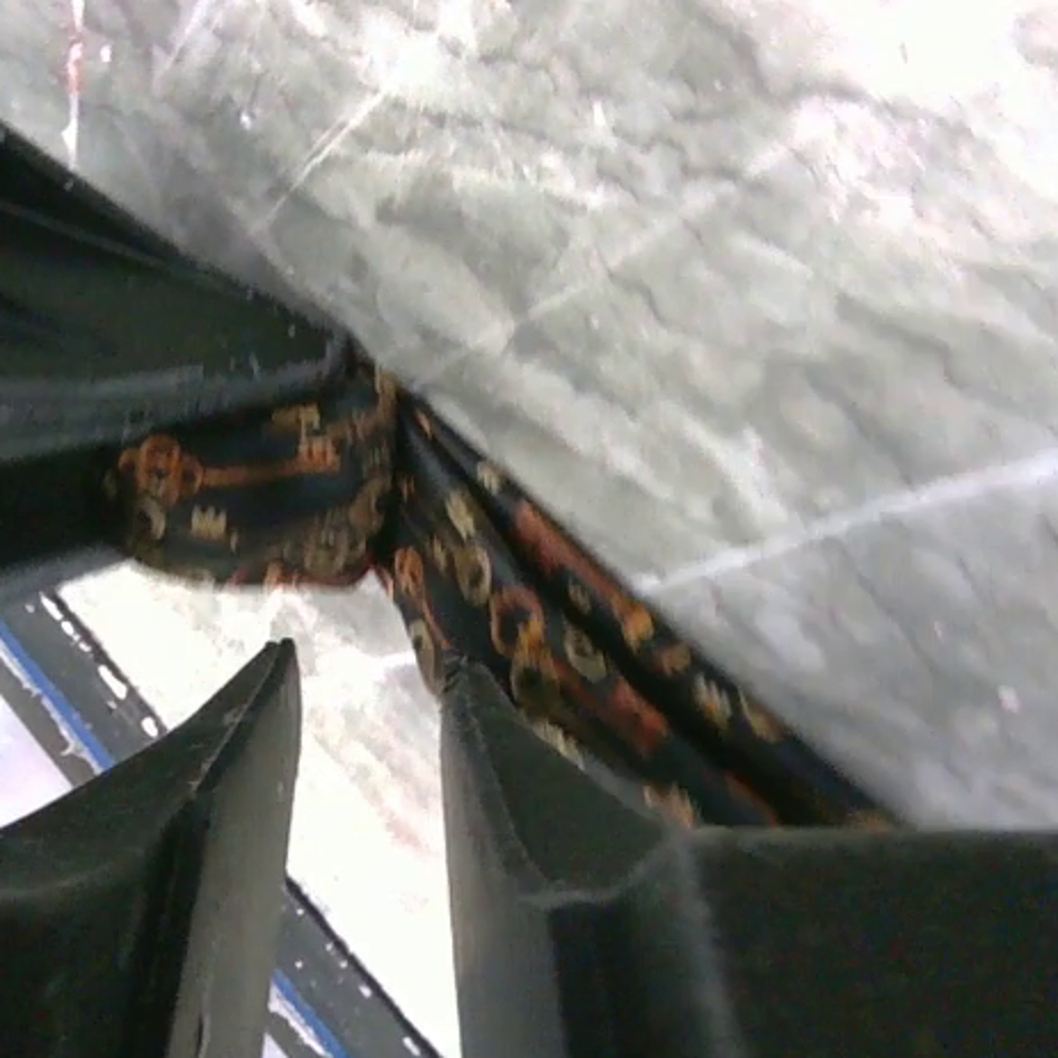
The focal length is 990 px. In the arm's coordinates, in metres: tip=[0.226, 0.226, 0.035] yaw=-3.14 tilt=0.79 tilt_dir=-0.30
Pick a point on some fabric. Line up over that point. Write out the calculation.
Fabric: pixel (323, 492)
Where the gripper would land: (448, 609)
Offset right in the picture ≈ -0.017 m
Offset up in the picture ≈ 0.019 m
Picture right, in the arm's axes = (cos(yaw), sin(yaw)) = (cos(-3.14), sin(-3.14)) = (-1.000, -0.002)
Picture up, in the arm's axes = (-sin(yaw), cos(yaw)) = (0.002, -1.000)
Move = offset right × picture right + offset up × picture up = -0.017 × (-1.000, -0.002) + 0.019 × (0.002, -1.000) = (0.017, -0.019) m
Target = tip + move = (0.226, 0.226) + (0.017, -0.019) = (0.243, 0.207) m
Length of the move = √(0.017² + (-0.019)²) = 0.025 m
Lined up already (within 0.02 m)? 0.025 ≥ 0.02, so no
